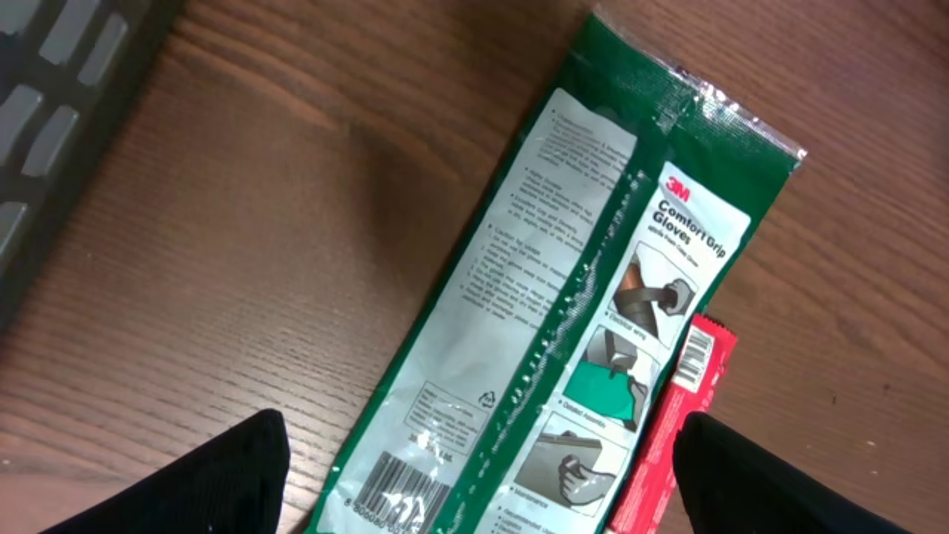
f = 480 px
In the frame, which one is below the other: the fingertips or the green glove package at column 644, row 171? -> the fingertips
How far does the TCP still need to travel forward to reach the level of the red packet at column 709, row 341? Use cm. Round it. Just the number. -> 15
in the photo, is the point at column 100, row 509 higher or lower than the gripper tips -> lower
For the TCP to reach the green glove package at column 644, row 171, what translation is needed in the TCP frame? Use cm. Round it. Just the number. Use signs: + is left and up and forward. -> -9, 1, 17
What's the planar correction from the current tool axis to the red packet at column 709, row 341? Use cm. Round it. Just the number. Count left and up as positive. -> -13, -8
